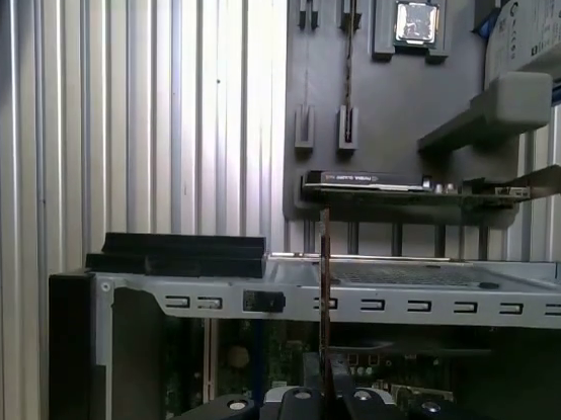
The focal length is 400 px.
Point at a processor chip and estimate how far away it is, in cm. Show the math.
Location: (417, 19)
Opposite edges: (396, 22), (437, 26)
Span in the image = sqrt((437 - 396)**2 + (26 - 22)**2) = 41 px
Real span ~ 3.4 cm
Distance from the camera = focal length * real span / span in the image = 400 * 3.4 / 41 = 33.2 cm
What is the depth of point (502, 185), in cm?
29.9
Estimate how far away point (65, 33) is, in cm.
34.3
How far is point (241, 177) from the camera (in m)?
0.350
